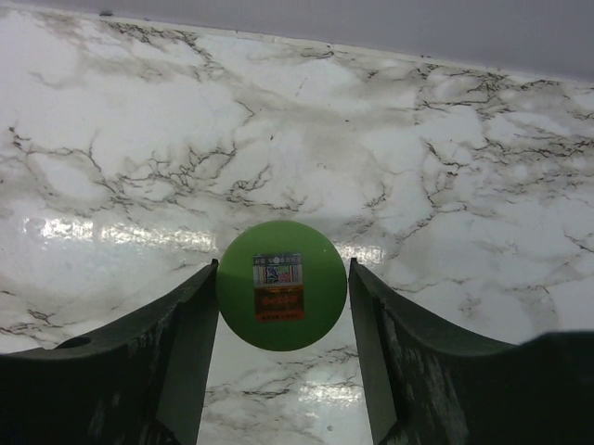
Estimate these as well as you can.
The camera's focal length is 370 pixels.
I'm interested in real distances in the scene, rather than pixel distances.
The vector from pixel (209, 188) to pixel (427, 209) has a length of 14.6 centimetres.
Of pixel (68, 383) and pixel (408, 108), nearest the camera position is pixel (68, 383).
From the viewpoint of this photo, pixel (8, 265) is 23.7 centimetres away.
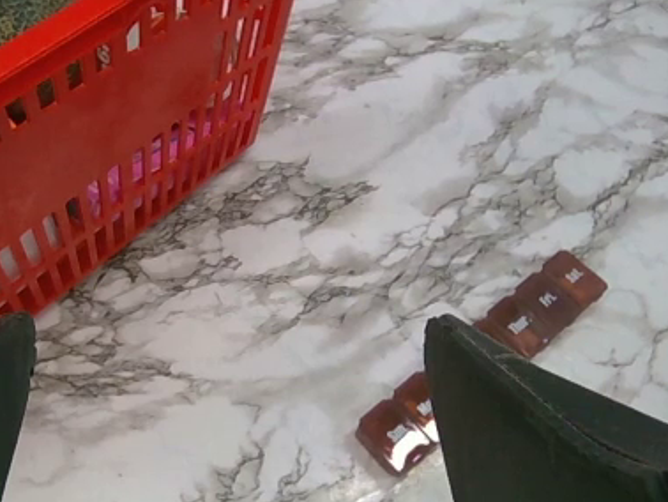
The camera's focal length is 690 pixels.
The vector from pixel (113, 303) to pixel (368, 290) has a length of 17.4 centimetres.
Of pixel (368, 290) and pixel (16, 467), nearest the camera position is pixel (16, 467).
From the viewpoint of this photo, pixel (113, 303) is 45.3 centimetres away.
